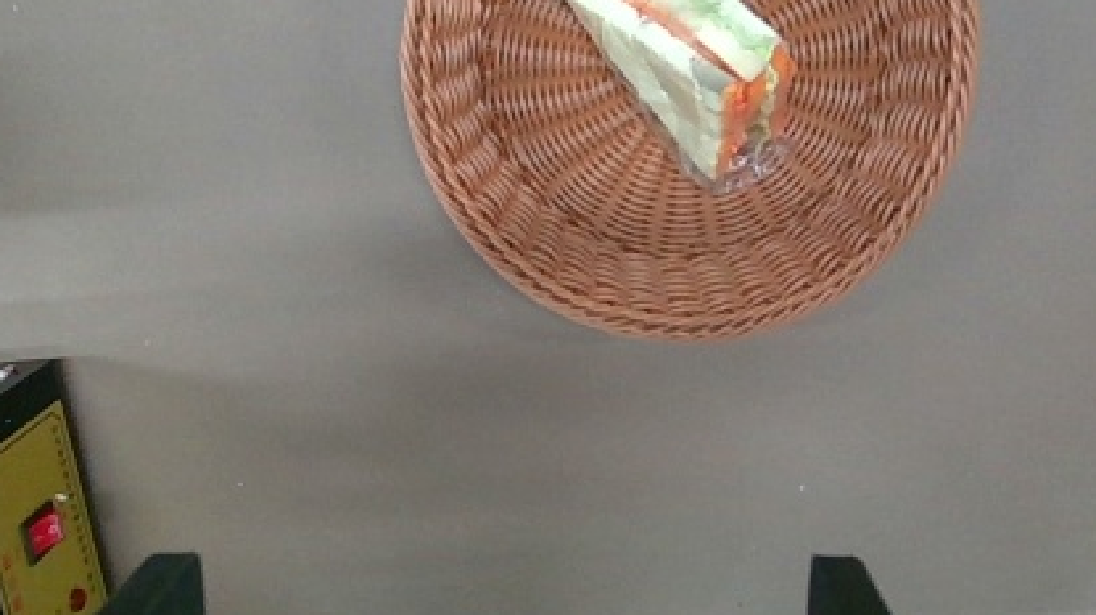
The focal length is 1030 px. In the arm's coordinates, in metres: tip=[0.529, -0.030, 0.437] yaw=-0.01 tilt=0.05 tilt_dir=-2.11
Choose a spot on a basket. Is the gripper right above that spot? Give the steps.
Basket: at (505, 204)
Where the gripper would land: (582, 181)
Error right in the picture: about -0.042 m
Error up in the picture: about -0.010 m
Picture right, in the arm's axes = (cos(yaw), sin(yaw)) = (cos(-0.01), sin(-0.01)) = (1.000, -0.010)
Picture up, in the arm's axes = (-sin(yaw), cos(yaw)) = (0.010, 1.000)
Move = error right * picture right + error up * picture up = -0.042 * (1.000, -0.010) + (-0.010) * (0.010, 1.000) = (-0.042, -0.010) m
Target = tip + move = (0.529, -0.030) + (-0.042, -0.010) = (0.487, -0.040) m
Distance to move = sqrt((-0.042)^2 + (-0.010)^2) = 0.043 m
Lined up (within 0.02 m)? 0.043 >= 0.02, so no
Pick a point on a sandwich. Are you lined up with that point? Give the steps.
Sandwich: at (669, 54)
Where the gripper would land: (582, 181)
Error right in the picture: about 0.042 m
Error up in the picture: about 0.072 m
Picture right, in the arm's axes = (cos(yaw), sin(yaw)) = (cos(-0.01), sin(-0.01)) = (1.000, -0.010)
Picture up, in the arm's axes = (-sin(yaw), cos(yaw)) = (0.010, 1.000)
Move = error right * picture right + error up * picture up = 0.042 * (1.000, -0.010) + 0.072 * (0.010, 1.000) = (0.043, 0.072) m
Target = tip + move = (0.529, -0.030) + (0.043, 0.072) = (0.572, 0.042) m
Distance to move = sqrt(0.043^2 + 0.072^2) = 0.084 m
Lined up (within 0.02 m)? 0.084 >= 0.02, so no
